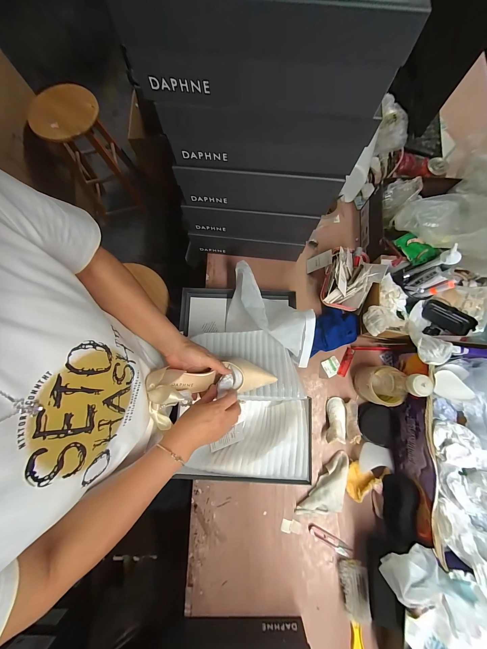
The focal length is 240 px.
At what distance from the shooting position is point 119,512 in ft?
1.067

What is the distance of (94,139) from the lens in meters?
1.016

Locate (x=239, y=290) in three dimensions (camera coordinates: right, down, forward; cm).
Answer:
(-0.9, -8.7, 59.8)

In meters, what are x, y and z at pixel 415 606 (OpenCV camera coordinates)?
(0.292, 0.479, 0.399)

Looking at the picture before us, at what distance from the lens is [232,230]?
576mm

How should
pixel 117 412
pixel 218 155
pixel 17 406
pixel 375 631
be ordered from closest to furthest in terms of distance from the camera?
pixel 17 406 < pixel 117 412 < pixel 218 155 < pixel 375 631

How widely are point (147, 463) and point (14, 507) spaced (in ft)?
0.628

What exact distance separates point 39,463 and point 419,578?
2.000ft

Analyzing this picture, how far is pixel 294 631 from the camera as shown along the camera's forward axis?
0.485 metres

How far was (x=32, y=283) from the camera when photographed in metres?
0.210

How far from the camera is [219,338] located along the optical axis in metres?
0.544

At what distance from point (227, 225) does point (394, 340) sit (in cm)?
50.0

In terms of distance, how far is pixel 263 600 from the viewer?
20.47 inches

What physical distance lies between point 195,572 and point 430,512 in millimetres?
507

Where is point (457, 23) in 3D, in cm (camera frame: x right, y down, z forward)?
(44.8, -63.2, 49.3)

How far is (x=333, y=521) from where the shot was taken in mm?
555

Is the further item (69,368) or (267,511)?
(267,511)

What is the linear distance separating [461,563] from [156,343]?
66.7cm

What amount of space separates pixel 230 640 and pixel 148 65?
95.0cm

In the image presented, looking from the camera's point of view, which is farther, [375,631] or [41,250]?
[375,631]

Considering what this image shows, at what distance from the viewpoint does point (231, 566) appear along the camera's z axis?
535mm

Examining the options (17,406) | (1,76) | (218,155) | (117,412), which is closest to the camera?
(17,406)

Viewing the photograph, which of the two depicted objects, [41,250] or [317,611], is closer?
[41,250]
